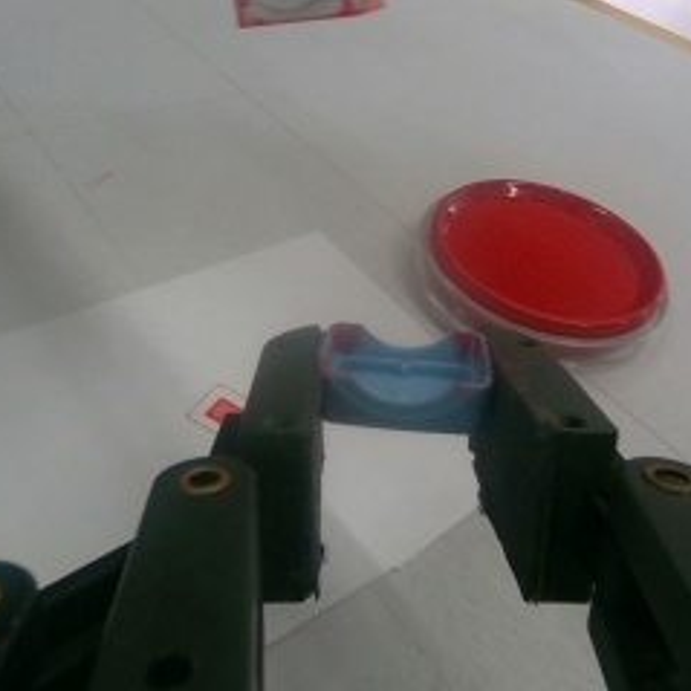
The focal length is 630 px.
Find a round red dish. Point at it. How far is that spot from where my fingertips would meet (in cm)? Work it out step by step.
Where the fingertips would meet: at (392, 380), depth ~ 11.2 cm
Round red dish: at (539, 264), depth ~ 19.6 cm
Ahead = object depth - fingertip depth = 19.6 - 11.2 = 8.4 cm
Right of the fingertips ~ 5.2 cm
Down from the fingertips ~ -3.1 cm
Distance = sqrt(ahead**2 + right**2 + down**2) = sqrt(8.4**2 + 5.2**2 + (-3.1)**2) = 10.4 cm
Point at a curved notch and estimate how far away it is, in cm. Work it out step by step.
Location: (406, 380)
Edges: (321, 373), (491, 385)
Size in pixels = sqrt((491 - 321)**2 + (385 - 373)**2) = 170 px
True size ~ 2.3 cm
Depth = focal length * true size / size in pixels = 630 * 2.3 / 170 = 8.5 cm
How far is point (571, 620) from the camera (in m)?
0.131
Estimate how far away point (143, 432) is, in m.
0.150
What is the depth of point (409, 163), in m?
0.254
